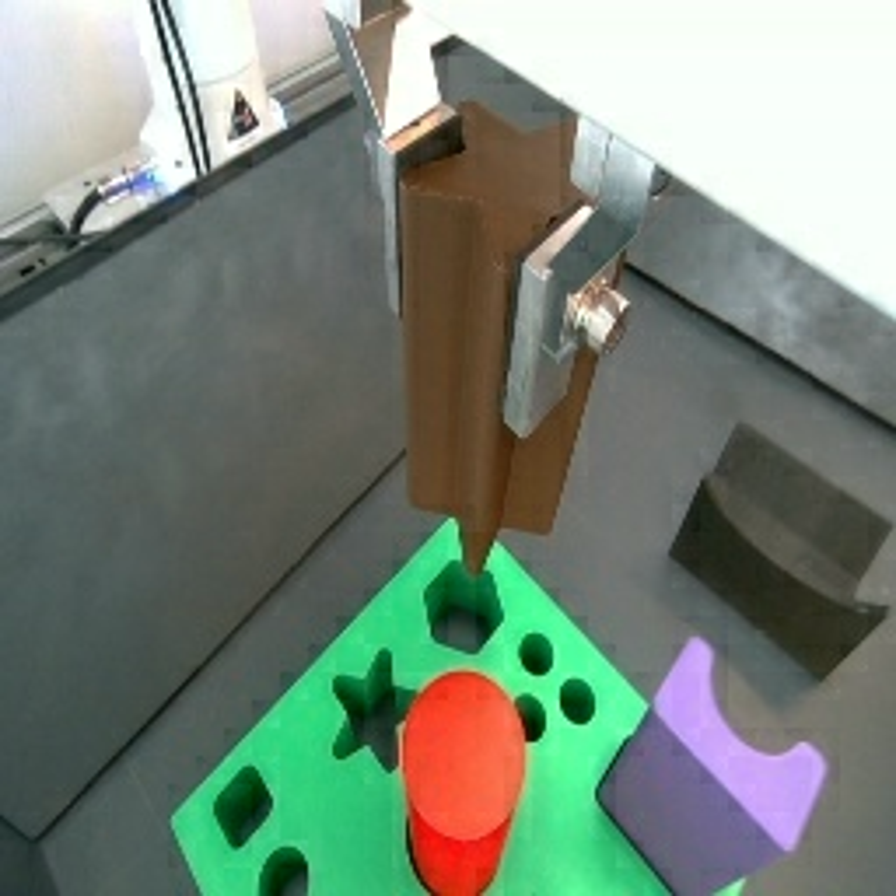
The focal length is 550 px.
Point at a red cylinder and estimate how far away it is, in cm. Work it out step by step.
Pixel: (463, 740)
Edge pixels: (407, 784), (519, 784)
Span in pixels = 519 - 407 = 112 px
True span ≈ 4.3 cm
Distance from the camera = focal length * true span / span in pixels = 550 * 4.3 / 112 = 21.1 cm
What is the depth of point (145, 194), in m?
0.602
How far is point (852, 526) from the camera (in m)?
0.416
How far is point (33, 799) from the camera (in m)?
0.330
